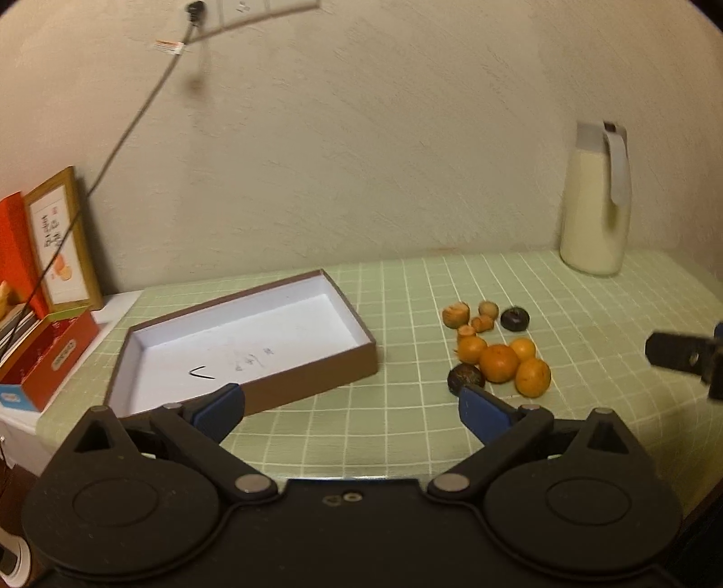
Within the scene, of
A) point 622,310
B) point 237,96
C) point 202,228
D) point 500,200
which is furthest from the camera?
point 202,228

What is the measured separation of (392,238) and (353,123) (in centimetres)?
22.6

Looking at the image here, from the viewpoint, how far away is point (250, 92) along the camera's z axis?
0.487 m

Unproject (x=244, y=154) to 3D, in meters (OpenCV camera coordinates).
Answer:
(-0.204, -0.276, 0.550)

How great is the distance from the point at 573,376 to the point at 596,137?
1.259 ft

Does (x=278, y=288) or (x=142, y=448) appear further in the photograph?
(x=278, y=288)

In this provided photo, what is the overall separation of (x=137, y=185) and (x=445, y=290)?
0.646 metres

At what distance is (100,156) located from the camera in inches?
20.85

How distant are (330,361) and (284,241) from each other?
363 mm

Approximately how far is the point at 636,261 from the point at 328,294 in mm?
633

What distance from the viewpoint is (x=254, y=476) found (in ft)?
0.202

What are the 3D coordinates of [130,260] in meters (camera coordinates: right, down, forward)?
(-0.528, -0.108, 0.661)

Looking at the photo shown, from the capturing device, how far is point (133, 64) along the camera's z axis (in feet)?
1.414

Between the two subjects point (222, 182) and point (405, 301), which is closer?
point (405, 301)

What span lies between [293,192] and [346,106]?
185mm

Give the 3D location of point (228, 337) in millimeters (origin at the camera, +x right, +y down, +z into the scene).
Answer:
(-186, 46, 471)

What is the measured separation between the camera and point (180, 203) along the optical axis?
59.7cm

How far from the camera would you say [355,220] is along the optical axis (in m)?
0.611

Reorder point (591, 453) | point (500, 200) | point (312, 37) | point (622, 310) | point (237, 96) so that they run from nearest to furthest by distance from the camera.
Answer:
1. point (591, 453)
2. point (622, 310)
3. point (312, 37)
4. point (237, 96)
5. point (500, 200)

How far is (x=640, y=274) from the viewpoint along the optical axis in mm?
477

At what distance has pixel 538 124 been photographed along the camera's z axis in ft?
1.605

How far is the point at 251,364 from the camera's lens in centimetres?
41.1
